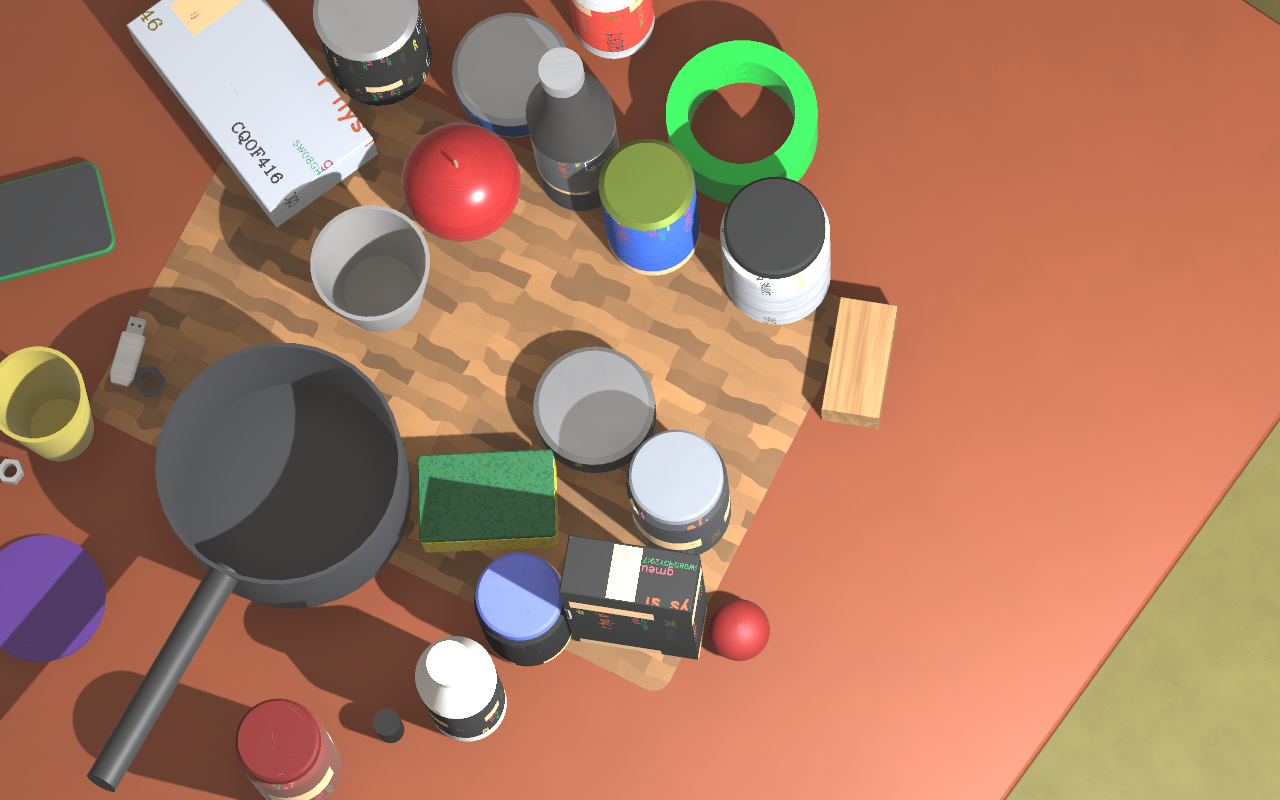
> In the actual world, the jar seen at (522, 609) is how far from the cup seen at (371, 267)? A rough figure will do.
0.3 m.
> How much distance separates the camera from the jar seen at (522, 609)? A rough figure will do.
3.0 m.
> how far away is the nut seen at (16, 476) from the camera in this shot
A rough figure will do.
3.1 m.
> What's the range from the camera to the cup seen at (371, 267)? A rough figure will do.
3.2 m.
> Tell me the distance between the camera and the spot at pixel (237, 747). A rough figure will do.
3.0 m.
